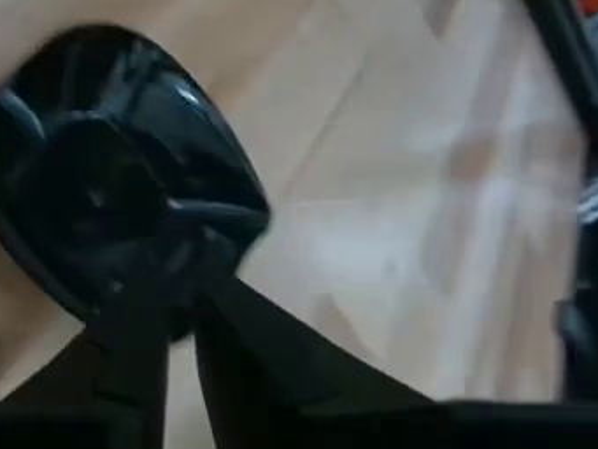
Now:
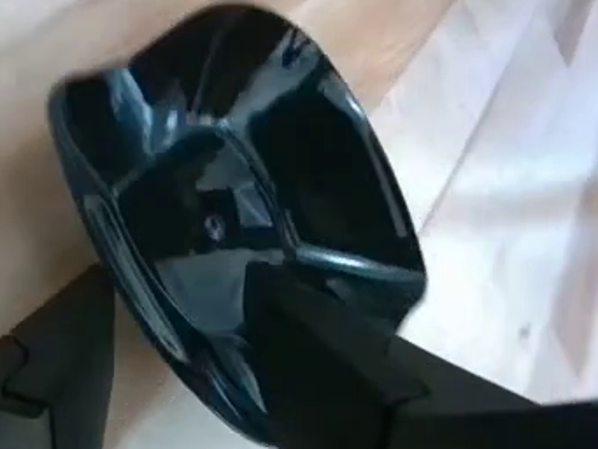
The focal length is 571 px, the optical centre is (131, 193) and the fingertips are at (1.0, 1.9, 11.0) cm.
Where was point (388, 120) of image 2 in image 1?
[256, 98]
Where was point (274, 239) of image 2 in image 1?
[151, 199]
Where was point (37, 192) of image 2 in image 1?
out of view
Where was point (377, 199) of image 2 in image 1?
[227, 157]
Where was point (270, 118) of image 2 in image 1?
[130, 105]
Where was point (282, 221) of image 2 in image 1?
[155, 184]
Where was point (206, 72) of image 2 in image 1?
[67, 81]
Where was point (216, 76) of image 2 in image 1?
[79, 82]
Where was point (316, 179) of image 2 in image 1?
[174, 146]
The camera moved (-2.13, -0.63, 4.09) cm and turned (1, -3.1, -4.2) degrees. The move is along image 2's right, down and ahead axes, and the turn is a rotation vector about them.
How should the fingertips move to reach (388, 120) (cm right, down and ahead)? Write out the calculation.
In image 1: (256, 98)
Lens distortion: small
Without the rotation = (256, 98) rotated by (-1, 3.1, 4.2) degrees = (295, 118)
Parallax in x = 295 - 388 = -93 px
Pixels from centre = 295 - 131 = 164 px
Depth = (focal length × move right - pixels from centre × move ahead) / parallax = (571 × (-2.13) - 164 × 4.09) / (-93) = (-1216.23 - 670.76) / (-93) = -1886.99 / (-93) = 20.3 cm
Right of the camera = (x - centre x) × depth / focal length = (388 - 131) × 20.3 / 571 = 9.1 cm
Down from the camera = (y - centre y) × depth / focal length = (120 - 193) × 20.3 / 571 = -2.6 cm
From the fingertips = (right, down, depth) - fingertips = (9.1, -2.6, 20.3) - (1.0, 1.9, 11.0) = (8.1, -4.5, 9.3) cm
Would the fingertips close on that exact spot? no
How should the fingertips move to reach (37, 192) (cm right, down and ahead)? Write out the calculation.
In image 1: out of view, so can't triangulate
Depth ≈ 11.4 cm
Right of the camera = (x - centre x) × depth / focal length = (37 - 131) × 11.4 / 571 = -1.9 cm
Down from the camera = (y - centre y) × depth / focal length = (192 - 193) × 11.4 / 571 = 0.0 cm
From the fingertips = (right, down, depth) - fingertips = (-1.9, 0.0, 11.4) - (1.0, 1.9, 11.0) = (-2.9, -1.9, 0.4) cm
Would the fingertips close on that exact spot? maybe
